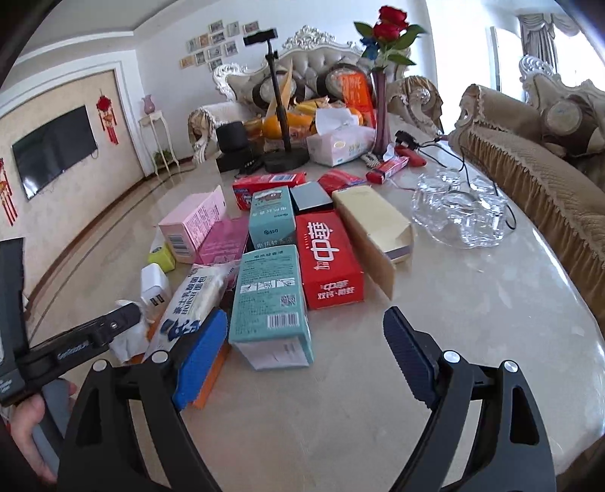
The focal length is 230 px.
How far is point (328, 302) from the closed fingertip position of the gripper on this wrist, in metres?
0.059

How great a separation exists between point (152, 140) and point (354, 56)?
2957 millimetres

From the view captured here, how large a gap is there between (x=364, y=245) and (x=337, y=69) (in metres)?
1.808

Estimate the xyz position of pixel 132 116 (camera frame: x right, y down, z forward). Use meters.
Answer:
(-2.528, -1.900, 2.239)

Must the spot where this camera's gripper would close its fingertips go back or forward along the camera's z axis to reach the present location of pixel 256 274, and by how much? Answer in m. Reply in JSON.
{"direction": "forward", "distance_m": 0.037}

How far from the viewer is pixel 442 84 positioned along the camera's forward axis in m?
1.769

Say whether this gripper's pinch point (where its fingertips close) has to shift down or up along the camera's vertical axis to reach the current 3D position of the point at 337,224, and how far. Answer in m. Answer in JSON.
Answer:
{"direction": "up", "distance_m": 0.059}

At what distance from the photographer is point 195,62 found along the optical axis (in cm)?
203.5

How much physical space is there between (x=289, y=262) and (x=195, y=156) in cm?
159.0

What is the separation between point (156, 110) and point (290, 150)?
3411 millimetres

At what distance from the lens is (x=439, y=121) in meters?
1.120

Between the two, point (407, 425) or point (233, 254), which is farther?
point (233, 254)

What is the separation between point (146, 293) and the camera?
0.187m

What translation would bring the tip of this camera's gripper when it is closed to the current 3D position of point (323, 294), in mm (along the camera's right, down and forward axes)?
(12, 0, 49)

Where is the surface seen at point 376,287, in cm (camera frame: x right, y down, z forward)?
(6.3, 3.6, 20.1)

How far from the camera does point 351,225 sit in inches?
8.67

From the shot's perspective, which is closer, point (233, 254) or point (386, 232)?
point (386, 232)

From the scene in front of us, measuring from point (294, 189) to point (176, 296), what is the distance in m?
0.192

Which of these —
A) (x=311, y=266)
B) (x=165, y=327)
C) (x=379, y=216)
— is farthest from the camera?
(x=379, y=216)

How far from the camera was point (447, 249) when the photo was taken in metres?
0.222

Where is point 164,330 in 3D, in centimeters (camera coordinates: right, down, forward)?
(-9.9, 5.8, 13.3)

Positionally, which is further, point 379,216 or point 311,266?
point 379,216

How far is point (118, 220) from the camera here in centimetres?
191.1

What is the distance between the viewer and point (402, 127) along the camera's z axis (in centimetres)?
73.3

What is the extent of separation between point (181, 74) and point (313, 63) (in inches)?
80.10

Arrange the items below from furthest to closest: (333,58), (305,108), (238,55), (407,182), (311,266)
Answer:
(238,55), (333,58), (305,108), (407,182), (311,266)

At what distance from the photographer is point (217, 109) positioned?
1358mm
